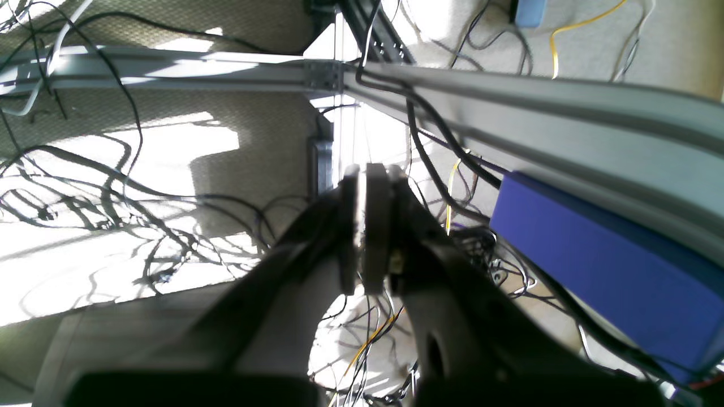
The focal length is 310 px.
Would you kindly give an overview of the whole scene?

Dark gripper fingers reach in from the bottom of the view, above a cluttered area crossed by grey metal-looking rails. Many thin, tangled cables lie around, mostly black with some yellow and white ones. A blue object sits on the right, and bright light falls across parts of the surface below.

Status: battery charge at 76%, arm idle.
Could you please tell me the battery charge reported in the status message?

The battery charge is reported as 76%.

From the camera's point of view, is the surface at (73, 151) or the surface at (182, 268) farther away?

surface at (182, 268)

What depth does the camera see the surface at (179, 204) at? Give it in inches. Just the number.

24.5

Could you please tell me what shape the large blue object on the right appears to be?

Rectangular and box-like

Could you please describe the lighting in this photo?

Harsh, with overexposed bright patches

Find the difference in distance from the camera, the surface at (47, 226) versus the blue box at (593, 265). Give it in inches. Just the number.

15.7

